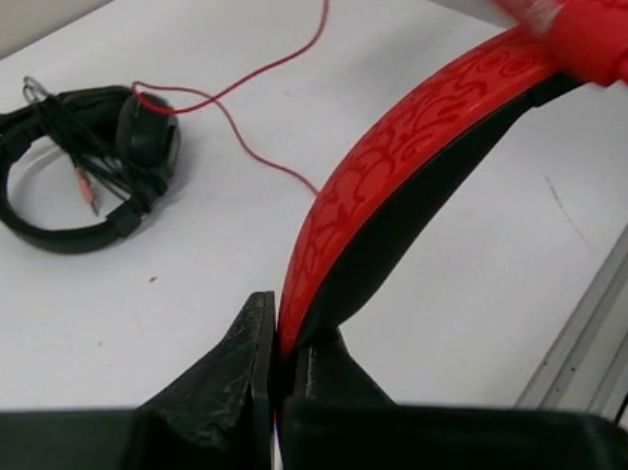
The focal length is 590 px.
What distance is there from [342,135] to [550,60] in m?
0.528

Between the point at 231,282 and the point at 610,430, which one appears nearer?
the point at 610,430

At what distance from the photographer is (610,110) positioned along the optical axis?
0.631 meters

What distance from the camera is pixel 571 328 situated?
462 millimetres

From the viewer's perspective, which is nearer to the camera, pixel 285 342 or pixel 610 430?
pixel 610 430

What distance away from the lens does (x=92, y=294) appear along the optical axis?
1.623ft

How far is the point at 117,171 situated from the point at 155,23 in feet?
1.012

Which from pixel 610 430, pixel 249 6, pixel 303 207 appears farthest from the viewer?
pixel 249 6

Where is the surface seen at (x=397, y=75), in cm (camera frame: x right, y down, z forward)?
(9.6, -18.2, 67.8)

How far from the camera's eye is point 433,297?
48.4 centimetres

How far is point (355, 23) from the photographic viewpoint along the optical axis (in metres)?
0.752

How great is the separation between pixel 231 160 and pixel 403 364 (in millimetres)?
273

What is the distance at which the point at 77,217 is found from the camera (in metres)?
0.548

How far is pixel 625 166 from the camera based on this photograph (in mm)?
575

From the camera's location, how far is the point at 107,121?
21.49 inches

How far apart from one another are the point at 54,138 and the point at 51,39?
266 mm

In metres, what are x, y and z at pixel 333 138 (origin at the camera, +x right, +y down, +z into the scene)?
(0.020, -0.099, 0.612)

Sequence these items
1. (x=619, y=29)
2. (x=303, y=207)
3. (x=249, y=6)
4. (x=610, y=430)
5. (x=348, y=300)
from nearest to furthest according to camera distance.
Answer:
(x=610, y=430), (x=619, y=29), (x=348, y=300), (x=303, y=207), (x=249, y=6)

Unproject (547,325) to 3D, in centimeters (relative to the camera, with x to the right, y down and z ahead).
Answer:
(18.6, 7.2, 46.3)

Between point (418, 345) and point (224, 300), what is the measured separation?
16.2 cm

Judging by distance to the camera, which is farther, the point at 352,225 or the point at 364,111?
the point at 364,111

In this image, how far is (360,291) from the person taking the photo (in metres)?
0.110

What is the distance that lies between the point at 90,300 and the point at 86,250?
0.050m
